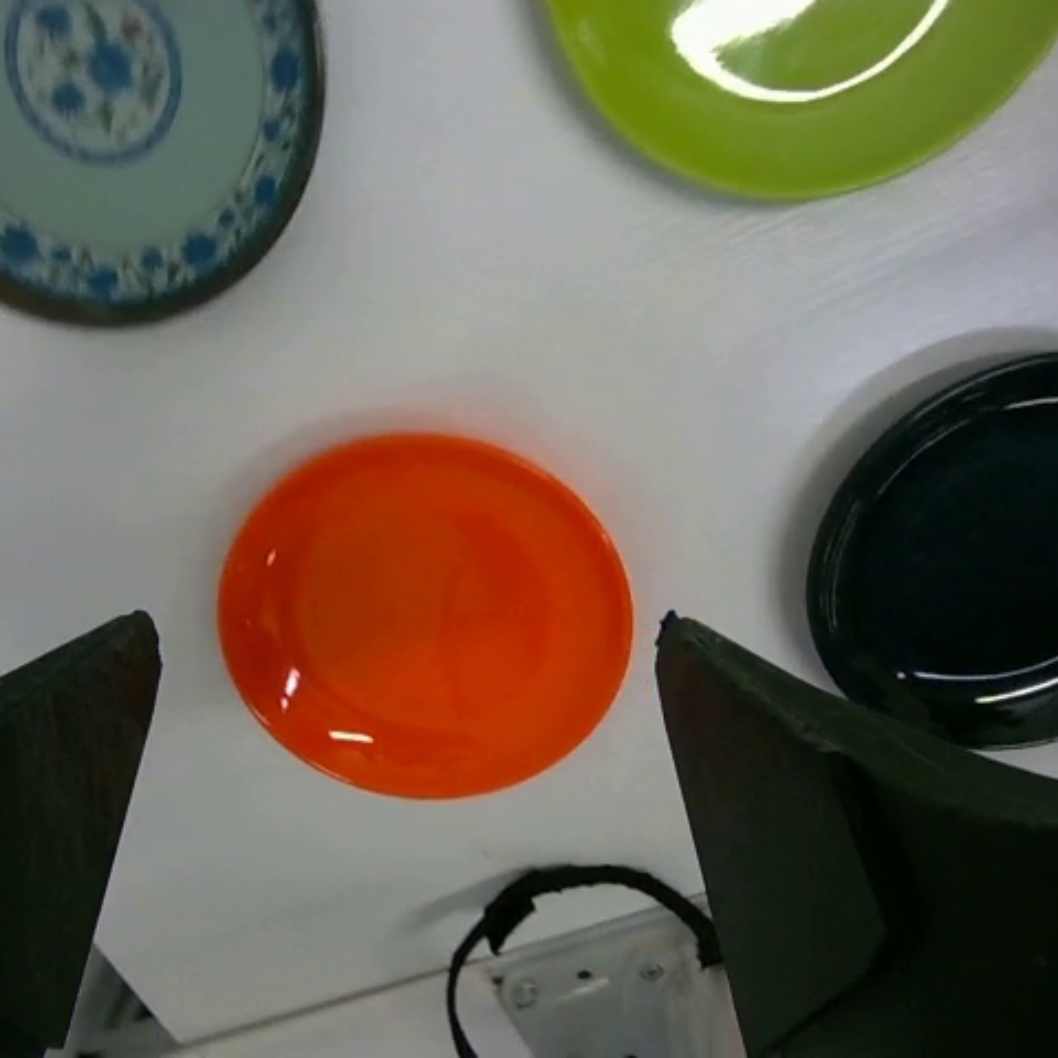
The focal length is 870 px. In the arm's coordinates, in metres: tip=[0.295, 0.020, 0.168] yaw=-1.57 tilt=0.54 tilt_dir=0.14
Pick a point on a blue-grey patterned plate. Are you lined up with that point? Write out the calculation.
Blue-grey patterned plate: at (98, 159)
Where the gripper would land: (459, 430)
Error right in the image ≈ -0.113 m
Error up in the image ≈ 0.087 m
Image right, in the arm's axes = (cos(yaw), sin(yaw)) = (cos(-1.57), sin(-1.57)) = (0.001, -1.000)
Image up, in the arm's axes = (-sin(yaw), cos(yaw)) = (1.000, 0.001)
Move = error right × image right + error up × image up = -0.113 × (0.001, -1.000) + 0.087 × (1.000, 0.001) = (0.087, 0.113) m
Target = tip + move = (0.295, 0.020) + (0.087, 0.113) = (0.382, 0.133) m
Length of the move = √(0.087² + 0.113²) = 0.143 m
Lined up (within 0.02 m)? 0.143 ≥ 0.02, so no
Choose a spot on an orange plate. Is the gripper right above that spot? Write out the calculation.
Orange plate: at (426, 596)
Where the gripper would land: (459, 430)
Error right in the image ≈ -0.012 m
Error up in the image ≈ -0.064 m
Image right, in the arm's axes = (cos(yaw), sin(yaw)) = (cos(-1.57), sin(-1.57)) = (0.001, -1.000)
Image up, in the arm's axes = (-sin(yaw), cos(yaw)) = (1.000, 0.001)
Move = error right × image right + error up × image up = -0.012 × (0.001, -1.000) + (-0.064) × (1.000, 0.001) = (-0.064, 0.012) m
Target = tip + move = (0.295, 0.020) + (-0.064, 0.012) = (0.231, 0.032) m
Length of the move = √((-0.064)² + 0.012²) = 0.065 m
Lined up (within 0.02 m)? 0.065 ≥ 0.02, so no
